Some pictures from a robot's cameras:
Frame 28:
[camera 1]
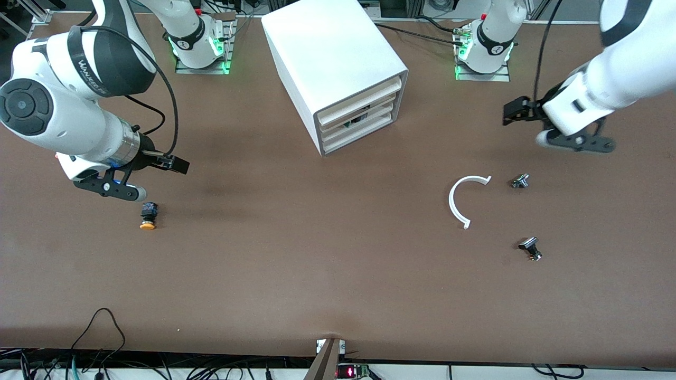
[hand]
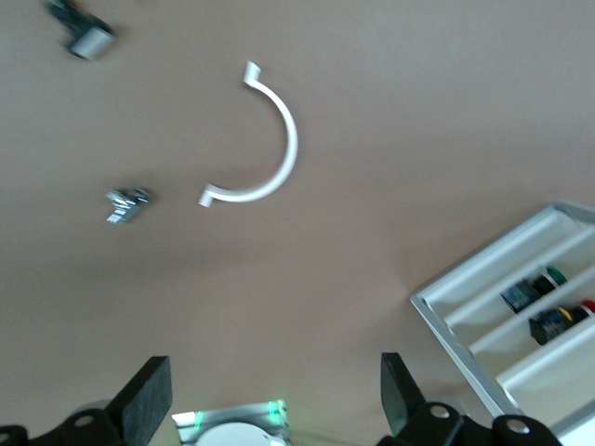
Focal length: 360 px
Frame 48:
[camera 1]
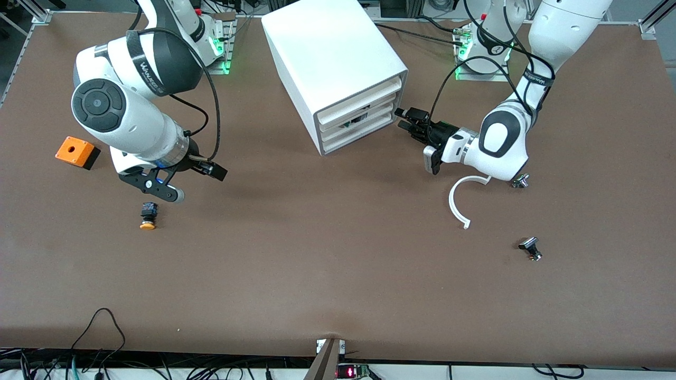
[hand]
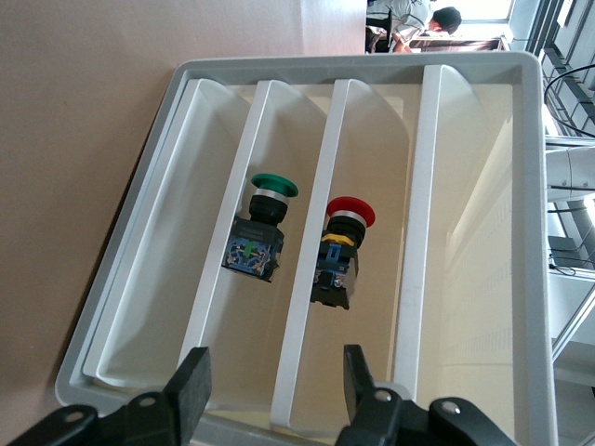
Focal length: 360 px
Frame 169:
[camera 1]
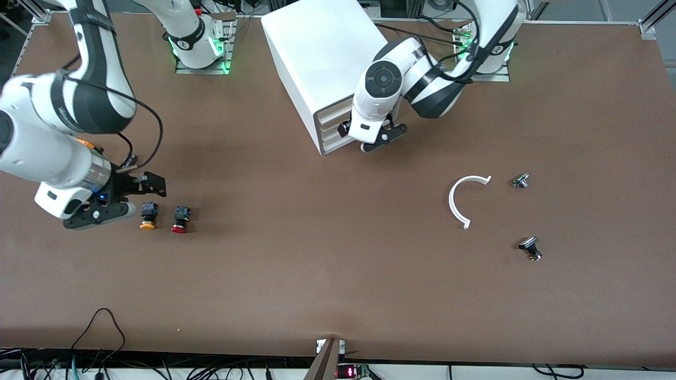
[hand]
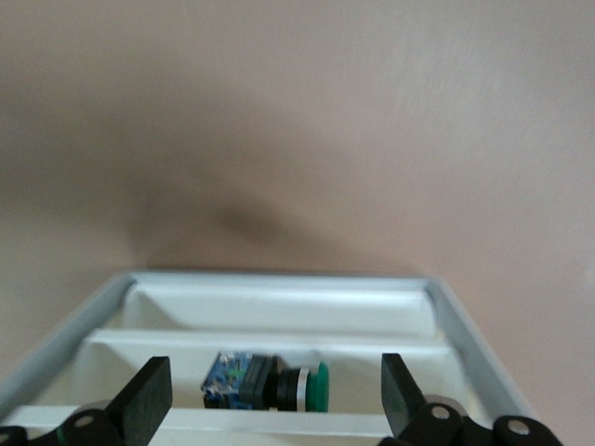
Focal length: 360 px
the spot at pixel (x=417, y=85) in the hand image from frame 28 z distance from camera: 485 mm
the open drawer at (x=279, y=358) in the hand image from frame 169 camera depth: 245 mm
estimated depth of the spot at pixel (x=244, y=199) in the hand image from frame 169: 300 mm
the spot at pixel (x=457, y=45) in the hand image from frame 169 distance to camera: 248 mm
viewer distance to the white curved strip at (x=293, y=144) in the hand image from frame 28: 479 mm
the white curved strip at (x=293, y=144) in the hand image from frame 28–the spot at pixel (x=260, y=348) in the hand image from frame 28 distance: 341 mm
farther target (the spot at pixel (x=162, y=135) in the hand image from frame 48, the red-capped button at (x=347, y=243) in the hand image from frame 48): the spot at pixel (x=162, y=135) in the hand image from frame 48
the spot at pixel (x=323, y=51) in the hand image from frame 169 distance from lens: 255 mm
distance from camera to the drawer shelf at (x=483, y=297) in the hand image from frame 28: 508 mm
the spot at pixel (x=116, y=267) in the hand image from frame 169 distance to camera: 334 mm
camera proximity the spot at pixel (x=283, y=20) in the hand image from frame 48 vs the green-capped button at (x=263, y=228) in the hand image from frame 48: the green-capped button at (x=263, y=228) in the hand image from frame 48
